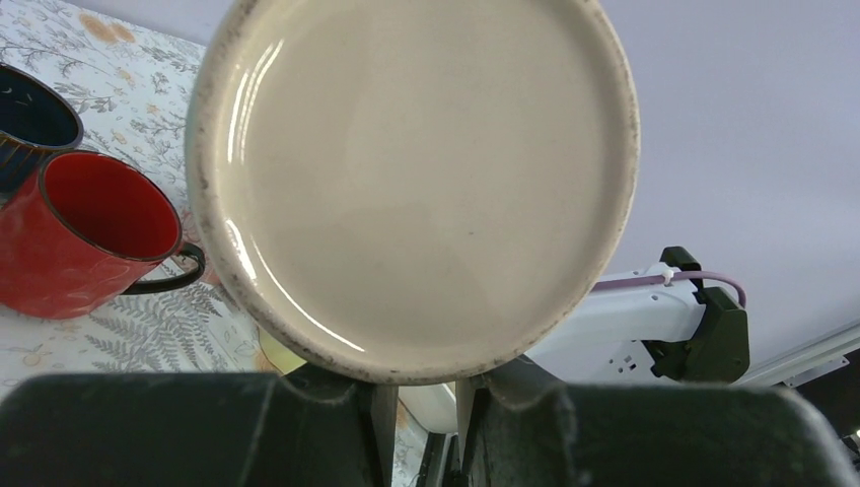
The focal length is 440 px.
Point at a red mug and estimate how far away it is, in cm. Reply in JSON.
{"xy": [79, 248], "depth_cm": 25.3}
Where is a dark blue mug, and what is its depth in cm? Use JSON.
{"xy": [40, 122], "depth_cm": 32.2}
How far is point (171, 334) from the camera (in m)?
0.370
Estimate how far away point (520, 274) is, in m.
0.080
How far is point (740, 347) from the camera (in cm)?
40.4
